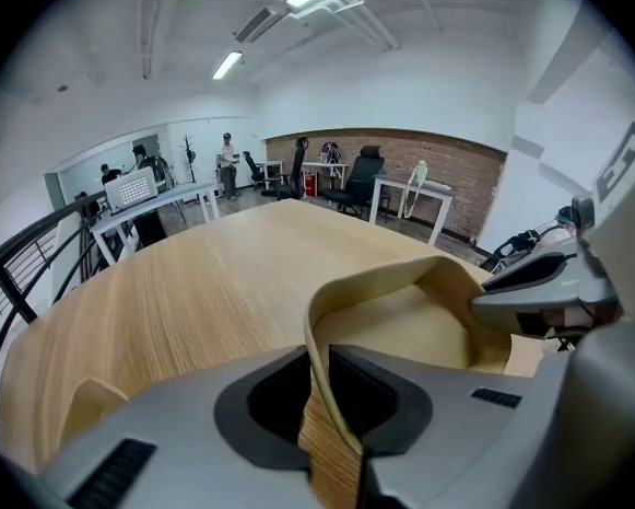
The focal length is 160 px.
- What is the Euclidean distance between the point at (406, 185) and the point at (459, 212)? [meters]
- About 1.289 m
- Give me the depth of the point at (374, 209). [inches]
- About 65.5 in
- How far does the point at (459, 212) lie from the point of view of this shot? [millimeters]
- About 1795 mm
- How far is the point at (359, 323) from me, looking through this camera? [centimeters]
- About 12.7 cm
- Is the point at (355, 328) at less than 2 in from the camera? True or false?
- False
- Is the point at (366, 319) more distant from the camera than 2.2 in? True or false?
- True
